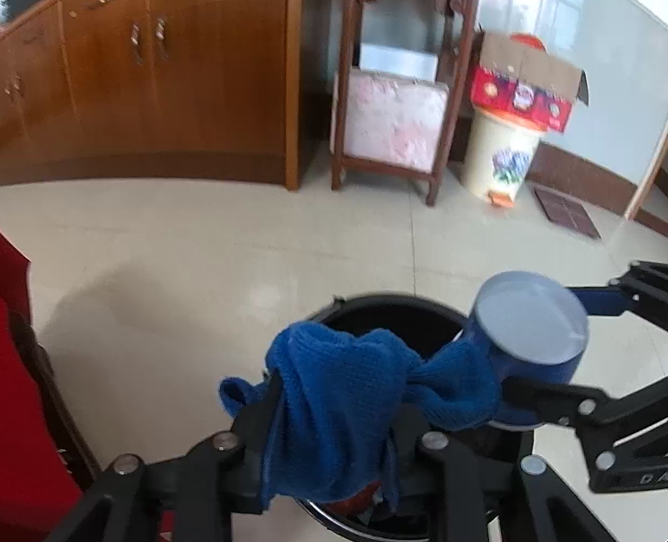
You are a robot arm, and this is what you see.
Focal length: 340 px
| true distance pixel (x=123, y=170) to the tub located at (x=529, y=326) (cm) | 121.5 |
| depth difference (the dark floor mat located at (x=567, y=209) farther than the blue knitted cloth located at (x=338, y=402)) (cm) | 94.4 |
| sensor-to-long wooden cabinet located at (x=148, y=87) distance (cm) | 73.2 |
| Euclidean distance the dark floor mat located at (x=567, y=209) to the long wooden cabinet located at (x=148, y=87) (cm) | 146.8 |
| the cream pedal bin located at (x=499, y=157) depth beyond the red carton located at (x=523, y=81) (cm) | 18.8 |
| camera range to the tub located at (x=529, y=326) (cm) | 14.4 |
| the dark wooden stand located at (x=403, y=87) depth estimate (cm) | 72.8 |
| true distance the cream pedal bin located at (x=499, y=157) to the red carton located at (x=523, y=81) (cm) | 26.1 |
